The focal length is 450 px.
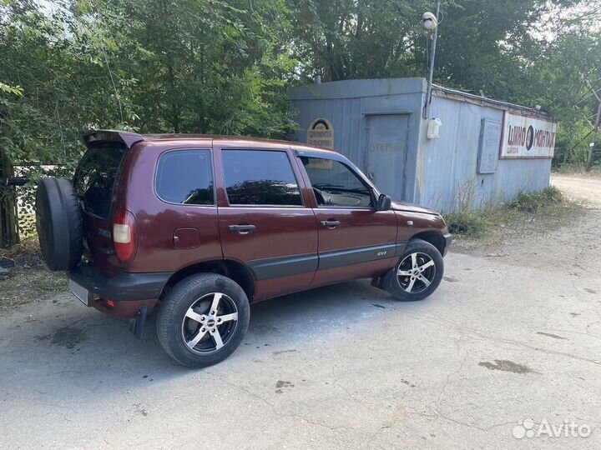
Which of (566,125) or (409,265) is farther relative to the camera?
(566,125)

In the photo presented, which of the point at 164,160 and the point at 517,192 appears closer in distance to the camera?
the point at 164,160

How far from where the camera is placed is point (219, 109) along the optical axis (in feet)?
22.5

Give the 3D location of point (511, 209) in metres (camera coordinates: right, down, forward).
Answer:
(5.56, -0.41, 11.88)

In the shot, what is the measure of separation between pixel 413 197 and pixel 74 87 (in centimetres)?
578

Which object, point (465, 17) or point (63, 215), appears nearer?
point (63, 215)

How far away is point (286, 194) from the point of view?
4062 millimetres

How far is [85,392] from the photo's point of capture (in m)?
3.25

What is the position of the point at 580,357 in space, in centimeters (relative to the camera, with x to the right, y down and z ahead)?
(246, 116, 396)

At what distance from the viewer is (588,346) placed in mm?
4188

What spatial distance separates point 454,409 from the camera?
10.2 ft

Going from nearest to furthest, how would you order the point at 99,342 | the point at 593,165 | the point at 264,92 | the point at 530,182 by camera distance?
the point at 99,342, the point at 264,92, the point at 530,182, the point at 593,165

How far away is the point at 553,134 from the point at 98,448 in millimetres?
15363

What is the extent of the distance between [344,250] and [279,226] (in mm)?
857

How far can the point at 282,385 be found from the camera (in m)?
3.39

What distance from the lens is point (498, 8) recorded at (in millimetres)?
10828

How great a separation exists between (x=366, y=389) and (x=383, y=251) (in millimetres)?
1755

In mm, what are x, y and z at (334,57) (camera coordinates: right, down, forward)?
(826, -4108, 11000)

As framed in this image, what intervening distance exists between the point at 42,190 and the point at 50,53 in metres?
2.71

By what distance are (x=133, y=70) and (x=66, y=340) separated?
12.1 feet

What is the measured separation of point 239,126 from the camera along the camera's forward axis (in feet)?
23.0

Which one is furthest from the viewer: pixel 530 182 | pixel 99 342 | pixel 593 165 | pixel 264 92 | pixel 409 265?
pixel 593 165

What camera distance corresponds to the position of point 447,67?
12180mm
